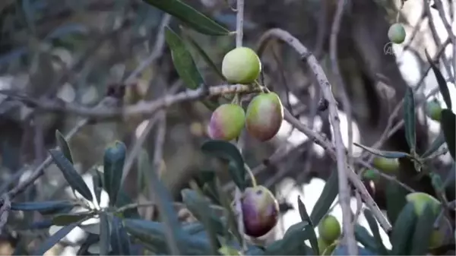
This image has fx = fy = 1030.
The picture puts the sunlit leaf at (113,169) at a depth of 47 cm.
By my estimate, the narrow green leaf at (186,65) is 48 cm from the camera.
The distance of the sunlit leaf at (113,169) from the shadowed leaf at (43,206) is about 4 cm.
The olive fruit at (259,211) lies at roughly 43 cm from the camera.
